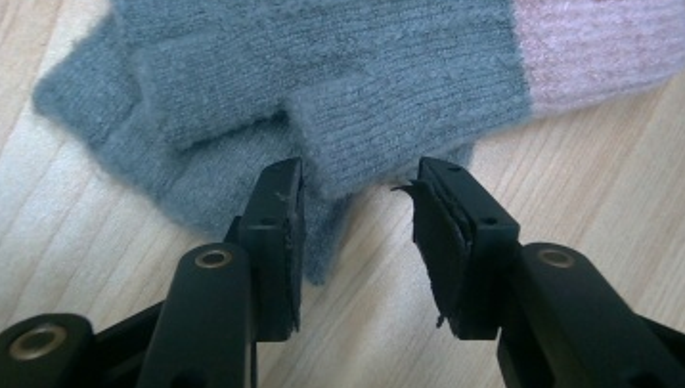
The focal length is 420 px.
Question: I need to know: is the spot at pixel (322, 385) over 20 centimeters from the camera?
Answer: No

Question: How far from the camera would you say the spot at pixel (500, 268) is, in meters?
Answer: 0.078 meters.

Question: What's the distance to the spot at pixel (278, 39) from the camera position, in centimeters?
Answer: Maybe 10.8 centimeters.

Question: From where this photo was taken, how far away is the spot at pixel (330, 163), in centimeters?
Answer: Maybe 10.6 centimeters.

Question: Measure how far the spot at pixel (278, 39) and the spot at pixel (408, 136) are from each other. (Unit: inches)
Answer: Best guess: 1.7 inches.

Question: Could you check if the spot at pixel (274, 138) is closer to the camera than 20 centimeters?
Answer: Yes

